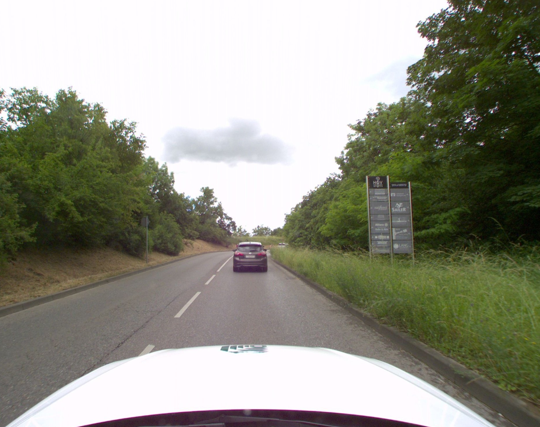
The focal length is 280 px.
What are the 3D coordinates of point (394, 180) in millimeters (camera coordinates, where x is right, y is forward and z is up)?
(4638, 11434, 1181)

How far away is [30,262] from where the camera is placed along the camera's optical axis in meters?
9.30

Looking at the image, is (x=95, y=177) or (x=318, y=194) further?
(x=318, y=194)

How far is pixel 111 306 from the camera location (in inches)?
240

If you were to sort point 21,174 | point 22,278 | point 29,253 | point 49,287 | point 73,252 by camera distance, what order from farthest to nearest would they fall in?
1. point 73,252
2. point 29,253
3. point 21,174
4. point 22,278
5. point 49,287

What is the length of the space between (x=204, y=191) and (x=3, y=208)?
47562 millimetres

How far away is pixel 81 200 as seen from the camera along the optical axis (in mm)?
9904

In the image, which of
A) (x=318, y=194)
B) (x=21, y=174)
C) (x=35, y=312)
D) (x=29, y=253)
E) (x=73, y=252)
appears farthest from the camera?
(x=318, y=194)

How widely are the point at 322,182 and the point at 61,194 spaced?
22628 millimetres

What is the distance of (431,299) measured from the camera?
438 cm

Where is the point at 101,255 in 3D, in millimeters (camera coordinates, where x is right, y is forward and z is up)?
(-9344, 14546, -2251)

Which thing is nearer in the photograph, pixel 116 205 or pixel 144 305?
pixel 144 305

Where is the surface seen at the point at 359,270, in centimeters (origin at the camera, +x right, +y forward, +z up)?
(177, 581, -115)

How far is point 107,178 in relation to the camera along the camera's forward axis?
11.4 metres

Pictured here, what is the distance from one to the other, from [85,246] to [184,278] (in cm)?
708

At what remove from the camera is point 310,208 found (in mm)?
23890

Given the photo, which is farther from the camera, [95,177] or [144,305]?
[95,177]

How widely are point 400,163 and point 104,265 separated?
1409cm

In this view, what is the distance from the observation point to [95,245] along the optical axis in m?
15.3

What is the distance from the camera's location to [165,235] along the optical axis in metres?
24.4

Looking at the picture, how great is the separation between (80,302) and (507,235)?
15.5 m

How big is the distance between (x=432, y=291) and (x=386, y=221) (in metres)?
5.38

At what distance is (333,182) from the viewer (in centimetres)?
2781
